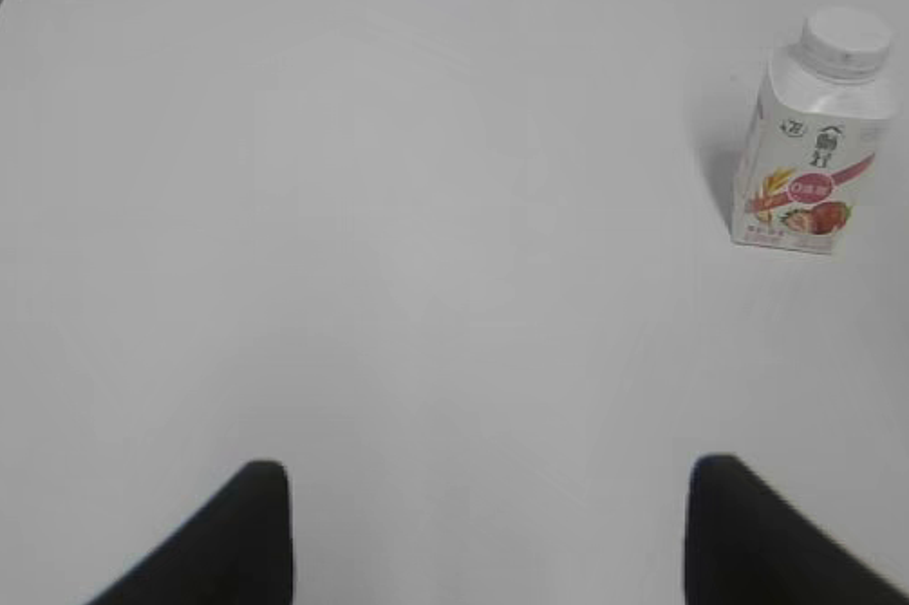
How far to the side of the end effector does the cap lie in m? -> right 0.150
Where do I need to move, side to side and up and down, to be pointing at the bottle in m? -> right 0.143; up 0.003
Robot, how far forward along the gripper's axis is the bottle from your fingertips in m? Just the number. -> 0.272
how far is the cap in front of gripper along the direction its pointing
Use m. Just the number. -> 0.279
